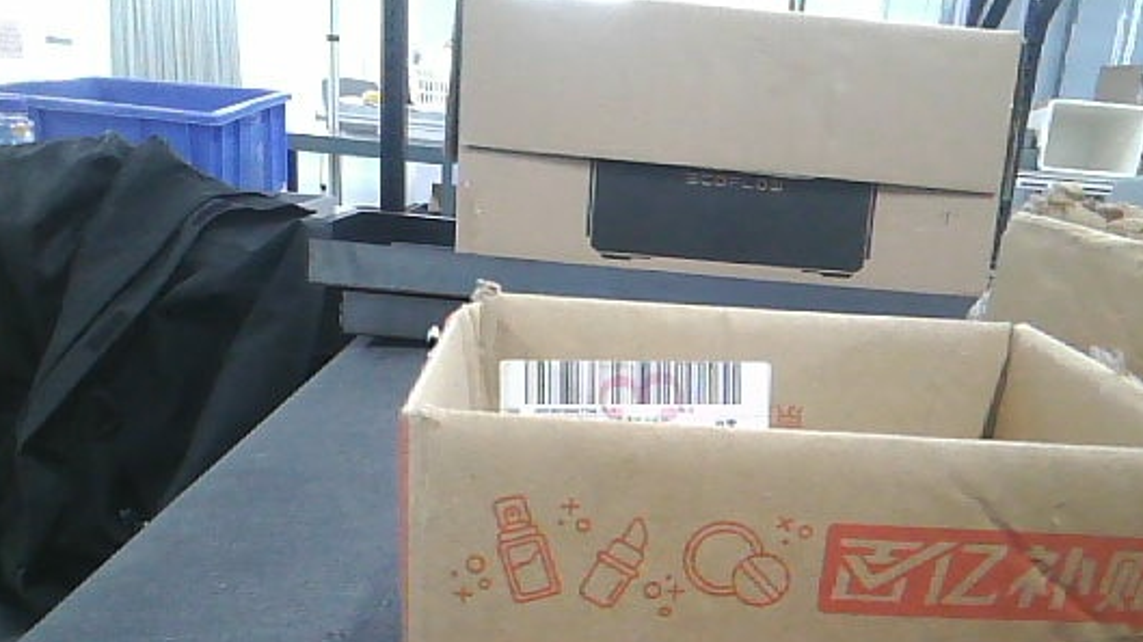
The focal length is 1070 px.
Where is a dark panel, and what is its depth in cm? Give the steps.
Location: (731, 219)
Opposite edges: (590, 206), (870, 230)
Apparent span = √((870 - 590)² + (230 - 206)²) = 281 px
Physical span ≈ 23.4 cm
Depth = focal length × physical span / apparent span = 1070 × 23.4 / 281 = 89.1 cm
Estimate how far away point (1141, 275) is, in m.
0.344
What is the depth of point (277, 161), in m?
1.618
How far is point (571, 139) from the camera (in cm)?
86.5
